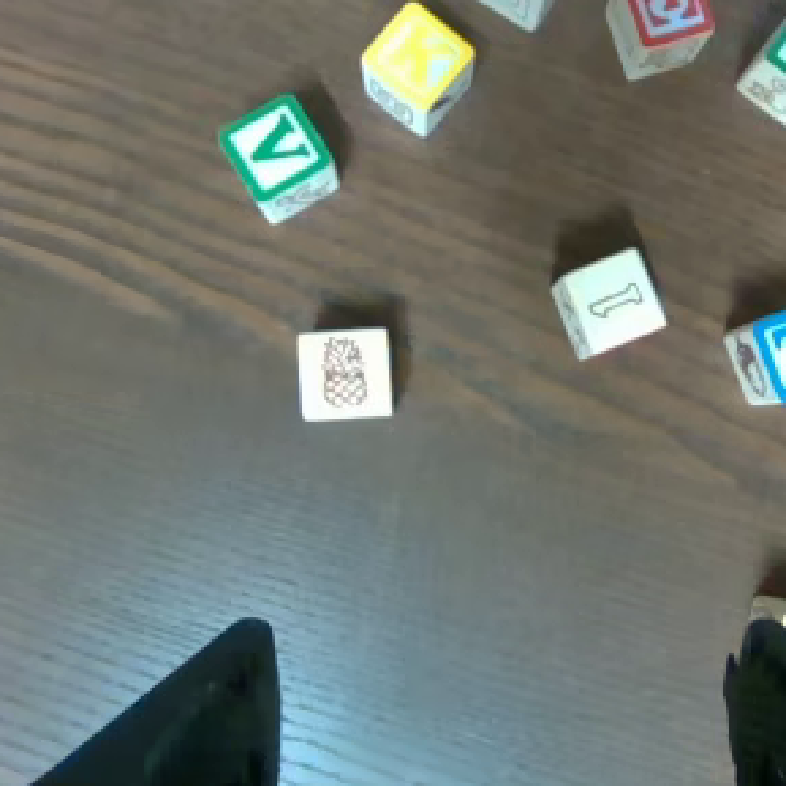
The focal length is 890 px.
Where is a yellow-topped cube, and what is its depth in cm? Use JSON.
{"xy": [417, 61], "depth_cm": 31.2}
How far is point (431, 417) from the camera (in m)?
0.333
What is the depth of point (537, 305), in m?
0.340
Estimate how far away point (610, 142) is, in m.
0.348
